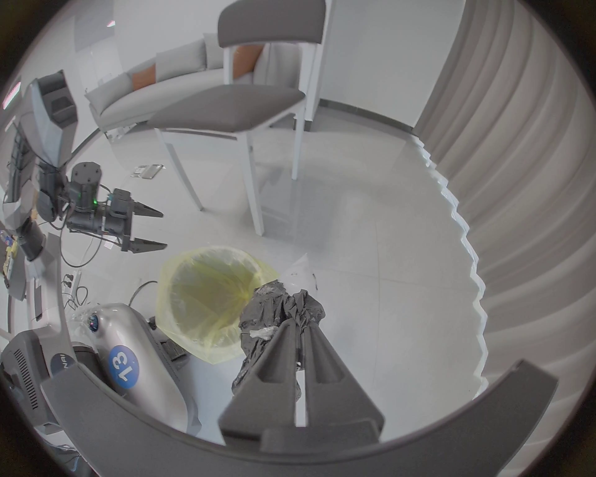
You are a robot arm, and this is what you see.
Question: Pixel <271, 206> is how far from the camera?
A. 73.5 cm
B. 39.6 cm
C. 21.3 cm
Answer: A

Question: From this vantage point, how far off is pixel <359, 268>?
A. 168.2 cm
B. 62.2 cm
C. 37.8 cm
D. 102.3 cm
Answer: B

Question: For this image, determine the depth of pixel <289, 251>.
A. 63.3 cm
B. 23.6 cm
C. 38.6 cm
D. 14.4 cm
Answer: A

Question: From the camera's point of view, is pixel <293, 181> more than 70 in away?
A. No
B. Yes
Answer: A

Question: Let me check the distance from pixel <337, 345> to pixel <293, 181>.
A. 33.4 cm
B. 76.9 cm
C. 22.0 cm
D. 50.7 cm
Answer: B

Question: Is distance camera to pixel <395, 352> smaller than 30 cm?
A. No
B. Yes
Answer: A

